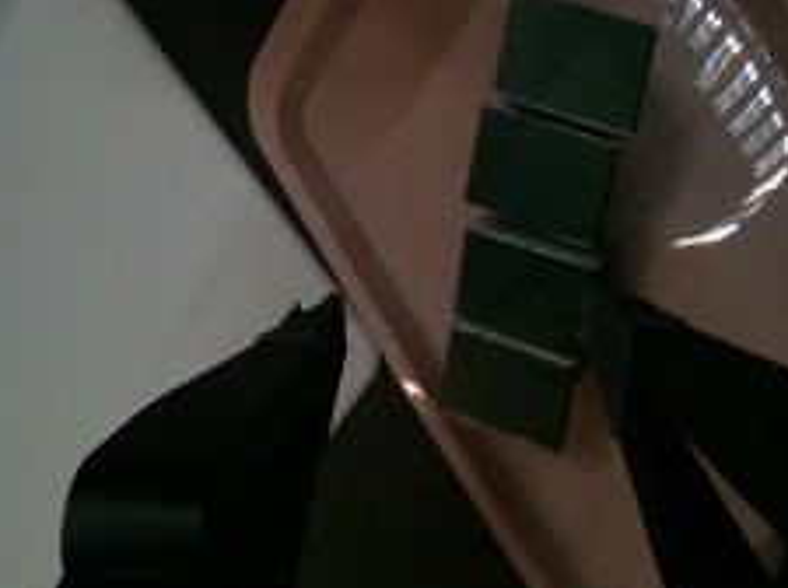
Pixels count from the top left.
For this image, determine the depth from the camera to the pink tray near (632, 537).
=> 19.3 centimetres.
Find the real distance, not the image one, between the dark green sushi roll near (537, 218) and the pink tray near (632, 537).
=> 10.1 centimetres.
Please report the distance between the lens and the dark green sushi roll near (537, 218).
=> 15.4 centimetres.
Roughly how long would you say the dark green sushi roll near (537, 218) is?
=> 3.7 centimetres.
